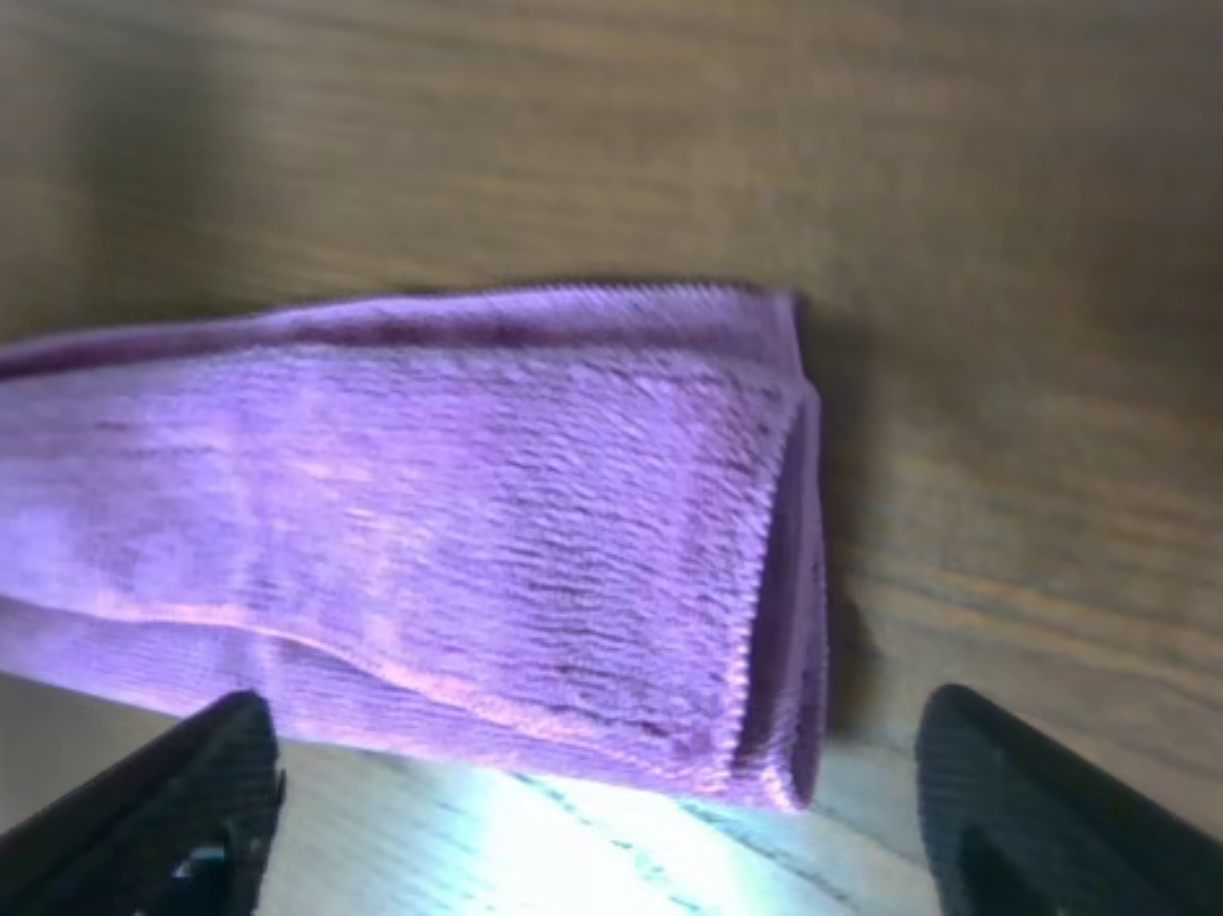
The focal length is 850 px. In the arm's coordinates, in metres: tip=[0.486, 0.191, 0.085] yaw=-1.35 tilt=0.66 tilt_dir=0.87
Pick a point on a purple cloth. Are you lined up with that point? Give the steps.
Purple cloth: pixel (428, 513)
Where the gripper would land if lowered straight down: (755, 655)
Error right in the image ≈ -0.078 m
Error up in the image ≈ 0.027 m
Image right, in the arm's axes = (cos(yaw), sin(yaw)) = (cos(-1.35), sin(-1.35)) = (0.219, -0.976)
Image up, in the arm's axes = (-sin(yaw), cos(yaw)) = (0.976, 0.219)
Move = error right × image right + error up × image up = -0.078 × (0.219, -0.976) + 0.027 × (0.976, 0.219) = (0.009, 0.082) m
New position = tip + move = (0.486, 0.191) + (0.009, 0.082) = (0.495, 0.273) m
Length of the move = √(0.009² + 0.082²) = 0.082 m
Lined up (within 0.02 m)? 0.082 ≥ 0.02, so no
